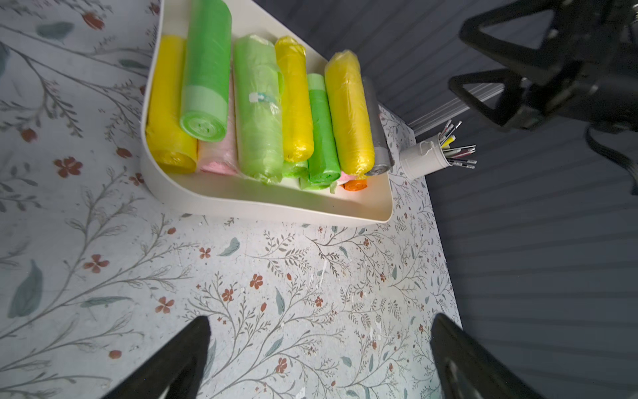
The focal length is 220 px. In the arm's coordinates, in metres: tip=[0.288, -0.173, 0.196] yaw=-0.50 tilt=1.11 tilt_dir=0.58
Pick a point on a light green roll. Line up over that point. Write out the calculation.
Light green roll: at (324, 169)
Where the gripper would land: (189, 318)
Error right in the picture ≈ 0.105 m
Error up in the picture ≈ 0.164 m
Picture right, in the arm's axes = (cos(yaw), sin(yaw)) = (cos(-0.50), sin(-0.50)) = (0.878, -0.479)
Picture up, in the arm's axes = (-sin(yaw), cos(yaw)) = (0.479, 0.878)
Move = error right × picture right + error up × picture up = 0.105 × (0.878, -0.479) + 0.164 × (0.479, 0.878) = (0.171, 0.094) m
Target = tip + move = (0.288, -0.173) + (0.171, 0.094) = (0.459, -0.079) m
Length of the move = √(0.171² + 0.094²) = 0.195 m
Lined up before moving (within 0.02 m)? 0.195 ≥ 0.02, so no
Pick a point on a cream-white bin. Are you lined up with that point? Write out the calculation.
Cream-white bin: at (264, 204)
Where the gripper would land: (189, 318)
Error right in the picture ≈ 0.023 m
Error up in the picture ≈ 0.093 m
Picture right, in the arm's axes = (cos(yaw), sin(yaw)) = (cos(-0.50), sin(-0.50)) = (0.878, -0.479)
Picture up, in the arm's axes = (-sin(yaw), cos(yaw)) = (0.479, 0.878)
Move = error right × picture right + error up × picture up = 0.023 × (0.878, -0.479) + 0.093 × (0.479, 0.878) = (0.065, 0.071) m
Target = tip + move = (0.288, -0.173) + (0.065, 0.071) = (0.353, -0.102) m
Length of the move = √(0.065² + 0.071²) = 0.096 m
Lined up (within 0.02 m)? 0.096 ≥ 0.02, so no
